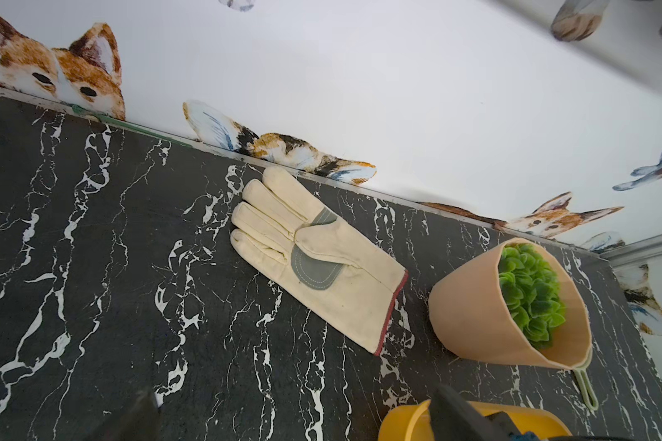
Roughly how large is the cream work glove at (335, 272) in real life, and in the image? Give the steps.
True size ≈ 24.1 cm
Edges: (242, 196), (390, 316)
Apparent size = √((390 − 242)² + (316 − 196)²) = 191 px
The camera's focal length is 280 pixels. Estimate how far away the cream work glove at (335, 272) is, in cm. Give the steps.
Depth = focal length × true size ÷ apparent size = 280 × 24.1 ÷ 191 = 35.3 cm
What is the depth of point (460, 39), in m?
0.279
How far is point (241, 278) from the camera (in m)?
0.330
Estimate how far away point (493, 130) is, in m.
0.372
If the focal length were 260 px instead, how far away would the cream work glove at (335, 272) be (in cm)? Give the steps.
Depth = focal length × true size ÷ apparent size = 260 × 24.1 ÷ 191 = 32.8 cm
